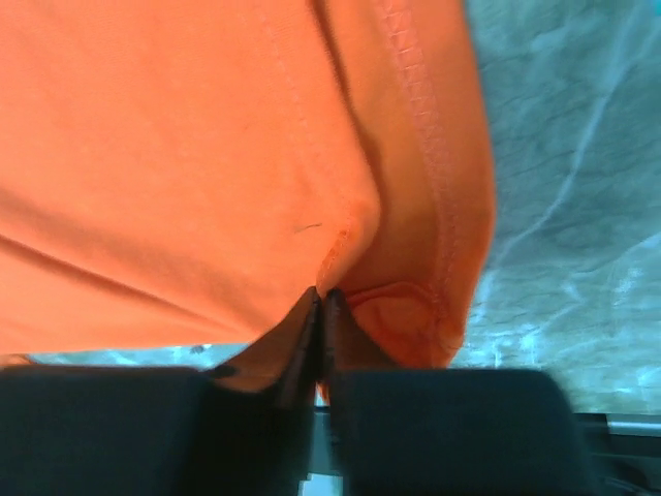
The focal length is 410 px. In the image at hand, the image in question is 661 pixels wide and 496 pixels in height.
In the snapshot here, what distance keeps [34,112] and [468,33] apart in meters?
0.132

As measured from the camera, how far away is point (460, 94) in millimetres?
96

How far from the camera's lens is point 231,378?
67mm

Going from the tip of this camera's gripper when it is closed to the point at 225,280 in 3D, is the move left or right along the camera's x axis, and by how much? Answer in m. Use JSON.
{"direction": "left", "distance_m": 0.041}

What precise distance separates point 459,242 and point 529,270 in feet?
0.092

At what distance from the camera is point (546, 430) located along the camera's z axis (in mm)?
30

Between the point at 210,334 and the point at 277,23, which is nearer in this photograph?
the point at 277,23

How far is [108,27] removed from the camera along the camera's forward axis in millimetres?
104

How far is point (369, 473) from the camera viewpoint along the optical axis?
29 millimetres

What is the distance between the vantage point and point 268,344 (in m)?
0.091

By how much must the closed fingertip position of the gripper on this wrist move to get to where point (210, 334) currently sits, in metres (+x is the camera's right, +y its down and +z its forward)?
(-0.056, 0.024, 0.045)

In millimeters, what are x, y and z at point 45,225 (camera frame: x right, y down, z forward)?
(-121, -8, 165)

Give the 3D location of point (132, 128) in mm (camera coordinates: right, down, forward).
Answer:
(-64, -37, 126)

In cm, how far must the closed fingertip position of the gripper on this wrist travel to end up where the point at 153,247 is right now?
7.3

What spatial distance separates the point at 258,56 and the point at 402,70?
3.6 centimetres

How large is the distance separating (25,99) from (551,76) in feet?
0.493

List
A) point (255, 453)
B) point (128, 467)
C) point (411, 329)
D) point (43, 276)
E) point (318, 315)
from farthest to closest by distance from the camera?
point (43, 276) → point (411, 329) → point (318, 315) → point (255, 453) → point (128, 467)

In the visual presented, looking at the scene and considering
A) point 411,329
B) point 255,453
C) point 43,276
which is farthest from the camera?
point 43,276

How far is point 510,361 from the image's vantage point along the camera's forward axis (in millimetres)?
171

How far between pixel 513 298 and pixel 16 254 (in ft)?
0.691

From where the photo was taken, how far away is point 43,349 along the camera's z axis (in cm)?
25.7

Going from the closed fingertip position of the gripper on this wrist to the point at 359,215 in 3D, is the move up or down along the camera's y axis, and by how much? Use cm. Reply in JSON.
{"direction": "up", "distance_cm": 2.8}

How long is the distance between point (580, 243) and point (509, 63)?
0.198ft

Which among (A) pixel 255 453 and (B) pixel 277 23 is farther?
(B) pixel 277 23

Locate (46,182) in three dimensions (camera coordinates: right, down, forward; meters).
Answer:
(-0.109, -0.024, 0.150)

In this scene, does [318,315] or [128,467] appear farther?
[318,315]

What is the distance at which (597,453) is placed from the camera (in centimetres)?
19.4
